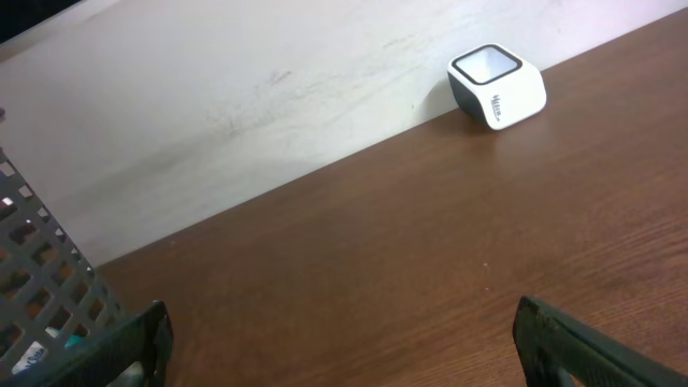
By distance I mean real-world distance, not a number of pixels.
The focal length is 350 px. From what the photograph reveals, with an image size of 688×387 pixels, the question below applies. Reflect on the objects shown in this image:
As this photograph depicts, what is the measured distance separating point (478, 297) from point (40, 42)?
0.692 meters

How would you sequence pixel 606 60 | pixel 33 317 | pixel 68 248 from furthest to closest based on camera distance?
1. pixel 606 60
2. pixel 68 248
3. pixel 33 317

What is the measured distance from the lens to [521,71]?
1.546ft

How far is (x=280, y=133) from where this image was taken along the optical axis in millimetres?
611

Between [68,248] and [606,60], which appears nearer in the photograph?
[68,248]

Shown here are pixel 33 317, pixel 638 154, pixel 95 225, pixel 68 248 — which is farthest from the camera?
pixel 95 225

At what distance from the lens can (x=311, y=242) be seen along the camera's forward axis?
0.455m

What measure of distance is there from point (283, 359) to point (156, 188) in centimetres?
46.3

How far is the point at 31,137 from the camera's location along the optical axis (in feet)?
1.904

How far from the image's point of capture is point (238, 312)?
1.303 feet

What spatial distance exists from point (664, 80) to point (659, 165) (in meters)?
0.190

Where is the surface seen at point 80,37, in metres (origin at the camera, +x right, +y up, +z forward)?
(-0.401, 0.238, 0.522)

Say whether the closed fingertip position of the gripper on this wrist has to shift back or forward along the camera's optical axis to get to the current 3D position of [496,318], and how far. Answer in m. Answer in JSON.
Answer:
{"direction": "forward", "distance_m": 0.171}

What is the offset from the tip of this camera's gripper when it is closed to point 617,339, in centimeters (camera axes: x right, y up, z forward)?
(17.6, -5.9, 12.7)

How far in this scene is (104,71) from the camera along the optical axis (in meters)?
0.545

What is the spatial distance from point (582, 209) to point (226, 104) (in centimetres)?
51.8

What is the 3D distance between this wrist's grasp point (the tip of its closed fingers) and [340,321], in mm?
246

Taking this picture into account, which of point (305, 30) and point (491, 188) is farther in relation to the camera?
point (305, 30)

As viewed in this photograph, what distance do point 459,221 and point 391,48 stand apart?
33.0cm

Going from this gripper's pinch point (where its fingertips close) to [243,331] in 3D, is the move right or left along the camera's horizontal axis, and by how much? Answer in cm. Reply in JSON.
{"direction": "left", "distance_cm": 10.6}

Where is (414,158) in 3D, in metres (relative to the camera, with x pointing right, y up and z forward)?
(0.104, 0.054, 0.528)

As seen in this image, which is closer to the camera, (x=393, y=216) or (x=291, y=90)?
(x=393, y=216)

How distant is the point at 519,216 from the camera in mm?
346

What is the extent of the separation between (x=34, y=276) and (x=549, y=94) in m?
0.649

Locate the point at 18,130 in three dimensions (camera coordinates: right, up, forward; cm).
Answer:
(-54.3, 10.6, 57.4)

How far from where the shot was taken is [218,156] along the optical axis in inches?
24.42

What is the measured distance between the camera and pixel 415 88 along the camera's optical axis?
59.6 centimetres
